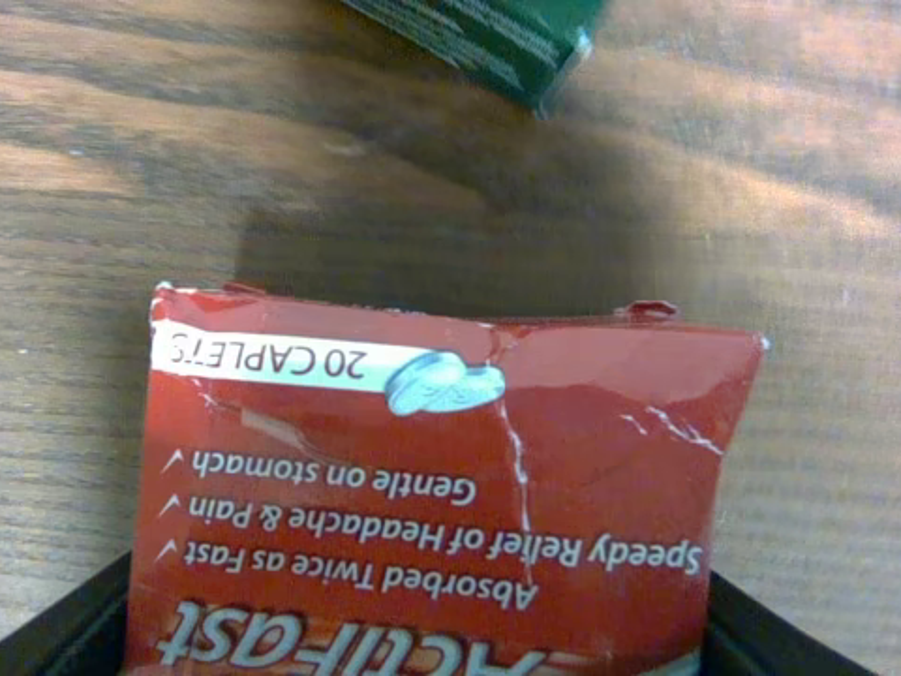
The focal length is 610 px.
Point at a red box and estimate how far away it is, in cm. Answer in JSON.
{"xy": [440, 468], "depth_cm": 6.5}
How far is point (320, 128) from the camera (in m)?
0.106
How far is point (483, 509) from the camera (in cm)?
6.5
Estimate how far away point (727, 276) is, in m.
0.105
